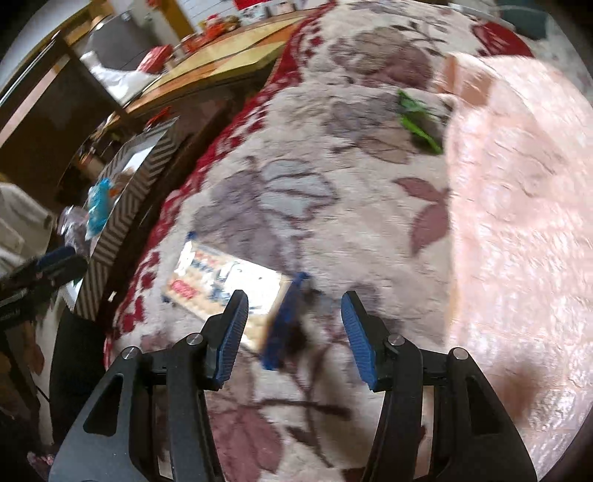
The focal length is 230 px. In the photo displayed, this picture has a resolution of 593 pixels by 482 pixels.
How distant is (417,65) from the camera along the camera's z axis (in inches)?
9.09

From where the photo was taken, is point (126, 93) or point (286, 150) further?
point (126, 93)

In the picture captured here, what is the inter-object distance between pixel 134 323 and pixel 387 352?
25.4cm

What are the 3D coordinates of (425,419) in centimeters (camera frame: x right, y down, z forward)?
(8.9, 11.9, 10.0)

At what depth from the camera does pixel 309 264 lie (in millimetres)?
159

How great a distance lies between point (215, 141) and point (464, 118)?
33.6 cm

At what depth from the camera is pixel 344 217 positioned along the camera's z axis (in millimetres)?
181

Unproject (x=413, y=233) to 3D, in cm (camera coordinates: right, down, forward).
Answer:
(9.5, -0.8, 16.4)

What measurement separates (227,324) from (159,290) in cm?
16.4

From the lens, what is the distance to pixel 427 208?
170 mm

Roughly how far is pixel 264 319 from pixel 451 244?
0.496 ft

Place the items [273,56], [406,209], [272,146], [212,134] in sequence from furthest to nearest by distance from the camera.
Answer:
[273,56] > [212,134] > [272,146] > [406,209]

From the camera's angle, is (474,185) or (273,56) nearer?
(474,185)

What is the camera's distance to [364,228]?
6.81 inches

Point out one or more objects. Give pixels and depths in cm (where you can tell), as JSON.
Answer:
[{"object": "green packet", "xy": [419, 119], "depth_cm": 17.7}, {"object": "chevron-patterned box", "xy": [126, 208], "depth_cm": 24.3}, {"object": "pink quilt", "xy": [519, 223]}]

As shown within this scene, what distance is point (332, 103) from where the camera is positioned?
25.5 cm

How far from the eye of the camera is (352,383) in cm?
12.9

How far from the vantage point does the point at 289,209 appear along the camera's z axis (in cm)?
19.5
